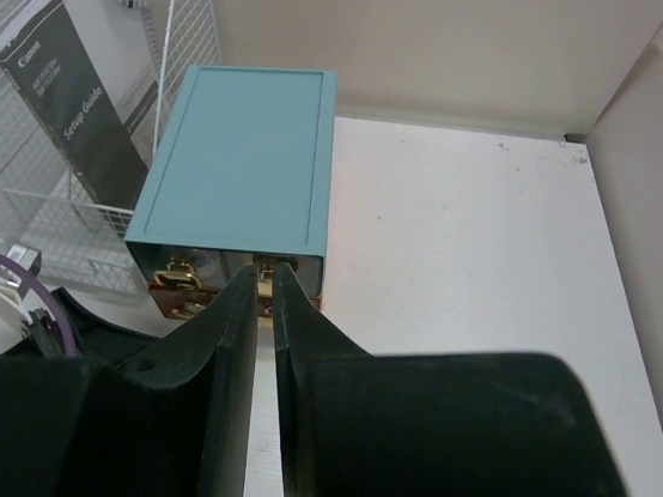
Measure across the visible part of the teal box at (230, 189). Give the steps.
Actual size ≈ 16.0 cm
Edges: (145, 184), (328, 196)
Size in the image = √((328 − 145)² + (196 − 184)²) = 183 px
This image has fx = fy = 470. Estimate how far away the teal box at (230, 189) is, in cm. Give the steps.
Distance = focal length × actual size / size in the image = 470 × 16.0 / 183 = 41.1 cm
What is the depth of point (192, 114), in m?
0.467
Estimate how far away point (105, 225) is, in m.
0.567
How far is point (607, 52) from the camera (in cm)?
55.0
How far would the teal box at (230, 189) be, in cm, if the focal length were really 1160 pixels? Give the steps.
Distance = focal length × actual size / size in the image = 1160 × 16.0 / 183 = 101.4 cm
